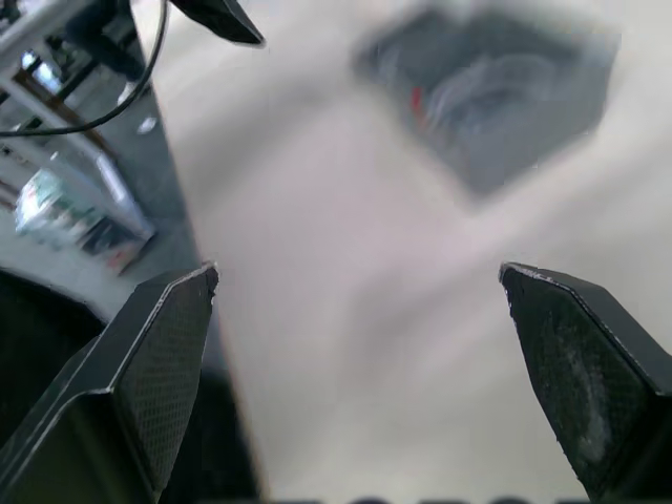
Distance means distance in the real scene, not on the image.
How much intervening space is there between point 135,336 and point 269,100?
0.931ft

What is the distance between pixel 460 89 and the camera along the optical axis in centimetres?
23.2

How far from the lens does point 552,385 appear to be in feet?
0.26

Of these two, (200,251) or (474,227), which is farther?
(200,251)

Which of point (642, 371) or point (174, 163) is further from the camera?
point (174, 163)

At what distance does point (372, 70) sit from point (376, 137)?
6.3cm

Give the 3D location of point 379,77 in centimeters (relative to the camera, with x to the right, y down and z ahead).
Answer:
(2.9, -11.3, 27.0)

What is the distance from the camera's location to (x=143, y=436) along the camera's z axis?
0.205 feet

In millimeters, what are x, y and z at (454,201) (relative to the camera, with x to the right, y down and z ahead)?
(57, -23, 199)

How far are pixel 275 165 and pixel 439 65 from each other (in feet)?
0.39

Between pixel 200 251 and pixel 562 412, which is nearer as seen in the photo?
pixel 562 412

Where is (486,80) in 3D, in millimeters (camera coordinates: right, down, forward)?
(83, -93, 226)

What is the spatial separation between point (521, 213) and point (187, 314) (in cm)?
15.2

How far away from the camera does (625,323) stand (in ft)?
0.22

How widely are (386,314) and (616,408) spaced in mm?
122

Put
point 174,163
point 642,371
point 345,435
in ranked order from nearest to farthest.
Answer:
point 642,371 < point 345,435 < point 174,163

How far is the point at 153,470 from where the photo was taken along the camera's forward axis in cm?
6.5

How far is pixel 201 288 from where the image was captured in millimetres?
93

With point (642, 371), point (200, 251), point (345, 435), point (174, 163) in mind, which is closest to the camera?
point (642, 371)

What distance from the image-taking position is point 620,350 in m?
0.06

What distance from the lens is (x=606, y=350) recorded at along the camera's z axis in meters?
0.07

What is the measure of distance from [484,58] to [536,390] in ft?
0.68

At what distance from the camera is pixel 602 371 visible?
6.6 cm
